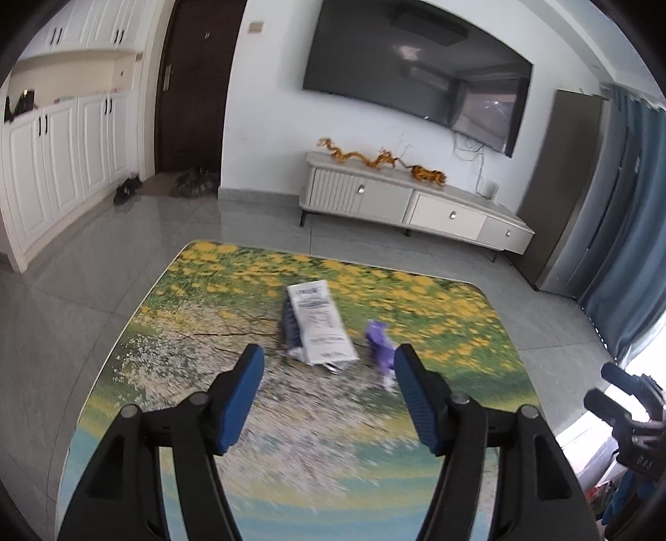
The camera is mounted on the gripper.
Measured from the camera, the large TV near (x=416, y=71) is 1110 mm away.
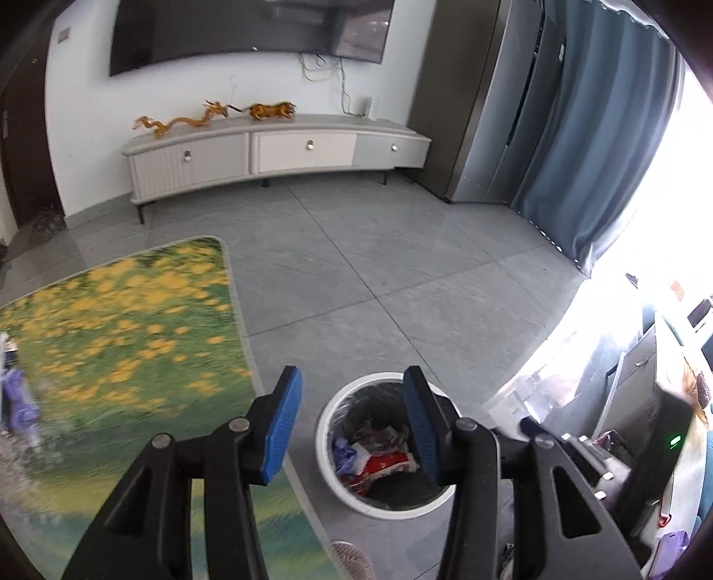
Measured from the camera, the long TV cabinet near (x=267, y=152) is 1191 mm away.
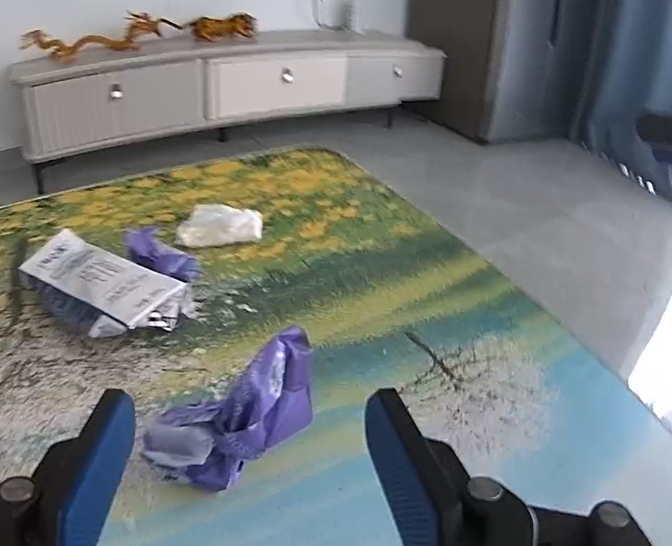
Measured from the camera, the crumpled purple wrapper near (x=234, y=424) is 205 mm away.
